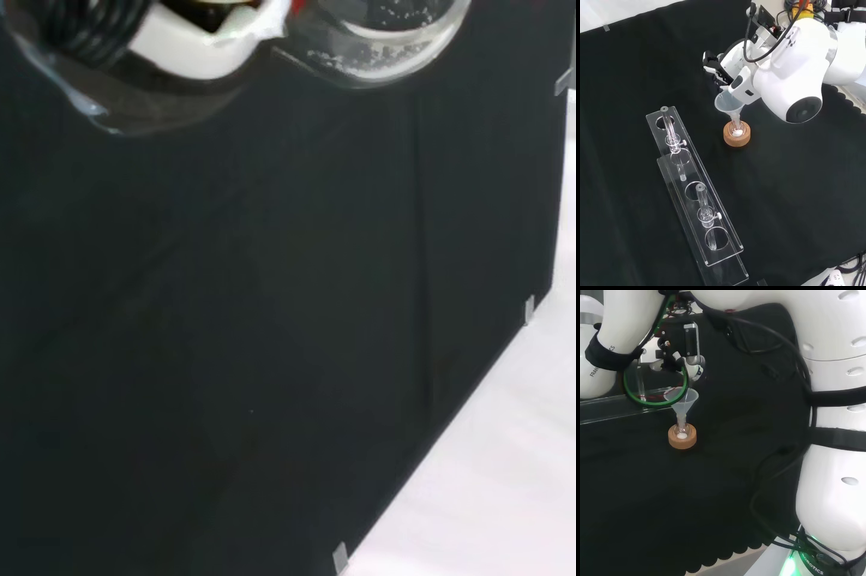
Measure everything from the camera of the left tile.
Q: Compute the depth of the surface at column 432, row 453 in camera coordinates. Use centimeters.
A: 89.1
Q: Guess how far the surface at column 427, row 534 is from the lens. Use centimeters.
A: 81.1
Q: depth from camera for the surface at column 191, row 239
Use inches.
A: 18.1
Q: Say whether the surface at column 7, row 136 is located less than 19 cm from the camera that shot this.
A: Nope
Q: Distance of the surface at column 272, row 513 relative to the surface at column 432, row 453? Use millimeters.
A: 309
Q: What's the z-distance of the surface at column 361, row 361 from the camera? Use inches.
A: 27.2
